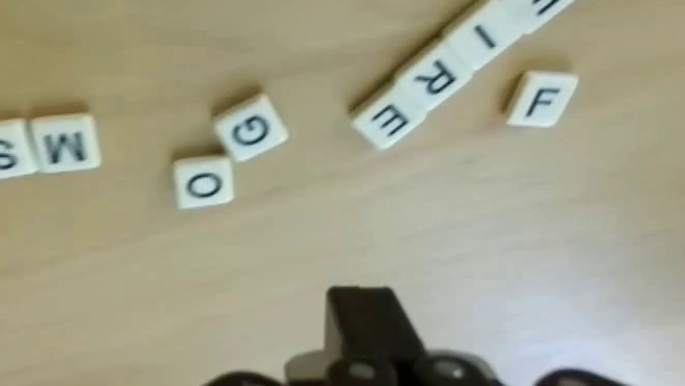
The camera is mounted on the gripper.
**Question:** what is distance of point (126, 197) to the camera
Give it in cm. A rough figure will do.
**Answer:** I'd say 25cm.

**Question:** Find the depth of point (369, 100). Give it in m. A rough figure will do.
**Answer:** Looks like 0.25m.

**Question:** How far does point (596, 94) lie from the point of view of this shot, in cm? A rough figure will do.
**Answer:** 28cm.

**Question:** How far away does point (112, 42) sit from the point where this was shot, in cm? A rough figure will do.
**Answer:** It's roughly 21cm from the lens.

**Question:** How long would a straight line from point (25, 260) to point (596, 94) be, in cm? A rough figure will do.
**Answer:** Close to 20cm.

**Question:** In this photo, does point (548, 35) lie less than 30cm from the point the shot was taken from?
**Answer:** Yes.

